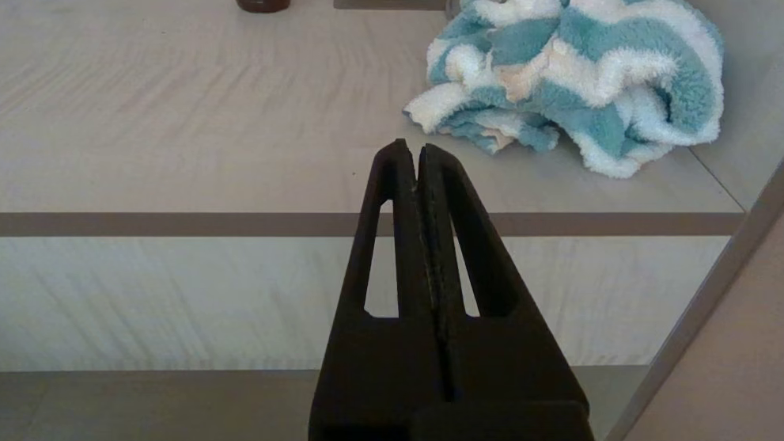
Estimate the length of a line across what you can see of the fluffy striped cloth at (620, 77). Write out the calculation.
Physical size ≈ 19.9 cm
Opposite edges: (434, 41), (722, 98)
Size in the image = √((722 − 434)² + (98 − 41)²) = 294 px
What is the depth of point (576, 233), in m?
0.315
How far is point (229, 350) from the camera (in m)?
0.380
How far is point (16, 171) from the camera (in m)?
0.334
